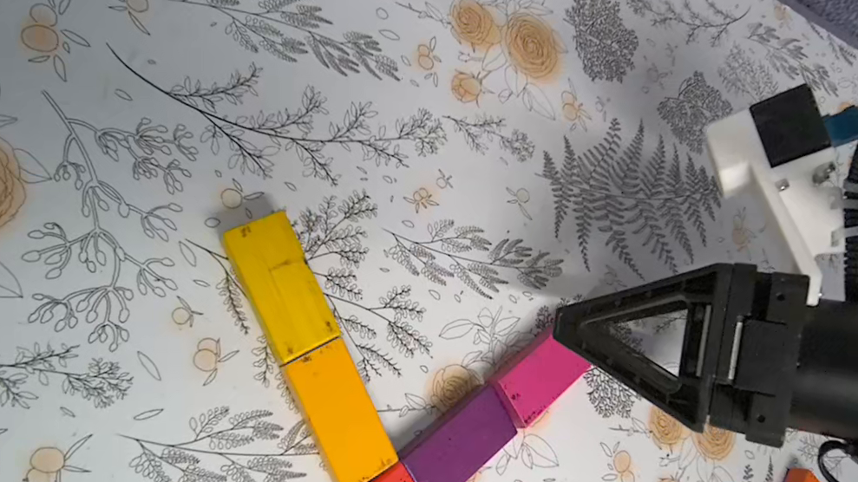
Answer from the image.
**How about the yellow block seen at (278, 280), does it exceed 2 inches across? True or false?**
False.

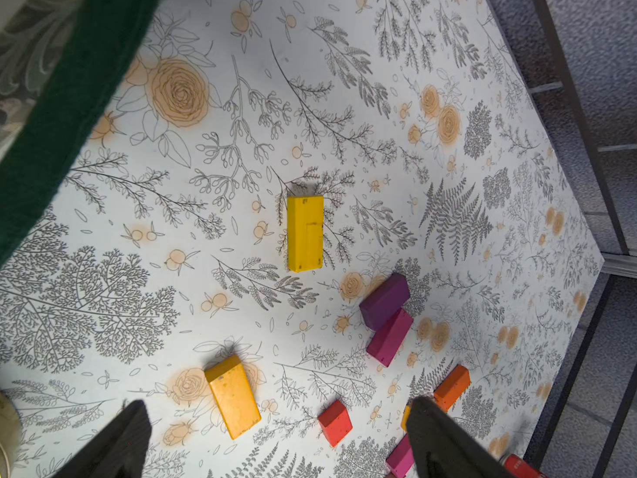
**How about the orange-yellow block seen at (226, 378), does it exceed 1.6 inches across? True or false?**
False.

